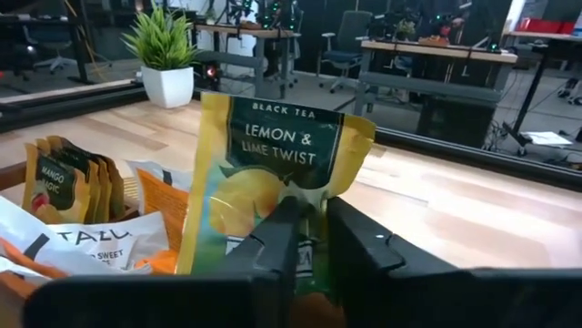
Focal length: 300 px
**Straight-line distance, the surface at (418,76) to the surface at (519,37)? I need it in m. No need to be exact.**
1.09 m

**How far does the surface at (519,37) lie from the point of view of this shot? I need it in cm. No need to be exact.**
293 cm

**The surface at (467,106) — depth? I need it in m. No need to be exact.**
2.41 m

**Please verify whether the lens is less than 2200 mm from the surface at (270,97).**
nope

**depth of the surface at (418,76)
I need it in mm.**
2947 mm

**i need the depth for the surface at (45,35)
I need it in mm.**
3478 mm

